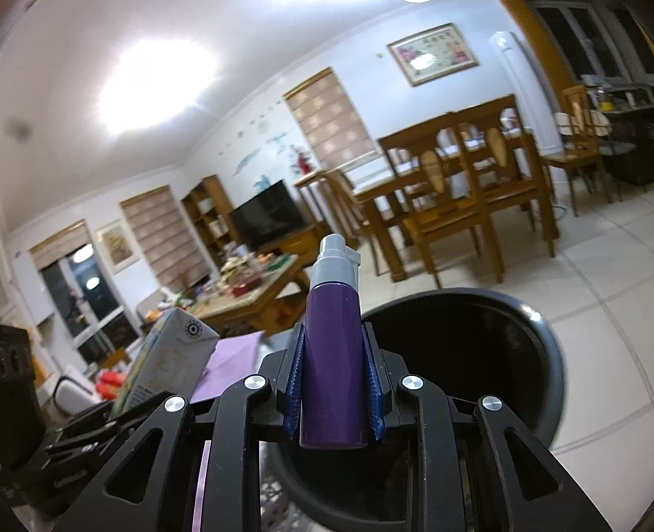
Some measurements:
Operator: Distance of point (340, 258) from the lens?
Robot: That's 14 centimeters.
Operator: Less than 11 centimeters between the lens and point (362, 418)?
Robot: yep
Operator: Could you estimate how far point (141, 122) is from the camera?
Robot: About 227 centimeters from the camera.
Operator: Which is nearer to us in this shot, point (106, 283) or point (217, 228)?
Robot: Should be point (106, 283).
